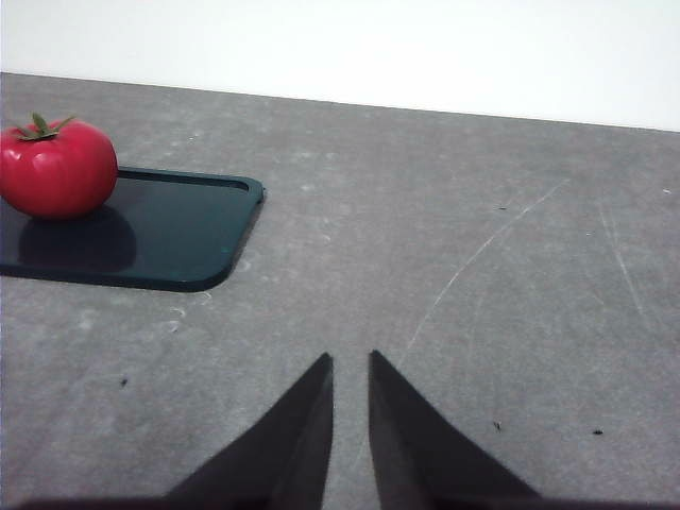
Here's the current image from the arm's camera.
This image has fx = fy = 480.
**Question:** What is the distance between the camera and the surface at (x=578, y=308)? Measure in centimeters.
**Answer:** 33.4 centimeters

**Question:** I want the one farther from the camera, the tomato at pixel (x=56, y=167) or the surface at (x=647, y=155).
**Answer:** The surface at (x=647, y=155)

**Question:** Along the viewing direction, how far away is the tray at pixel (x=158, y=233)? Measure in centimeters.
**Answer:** 36.6 centimeters

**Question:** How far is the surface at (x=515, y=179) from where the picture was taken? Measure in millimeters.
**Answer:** 513 millimeters

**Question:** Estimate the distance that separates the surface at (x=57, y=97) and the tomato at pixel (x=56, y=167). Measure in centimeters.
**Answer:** 35.5 centimeters

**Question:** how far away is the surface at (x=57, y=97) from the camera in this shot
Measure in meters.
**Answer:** 0.611 meters

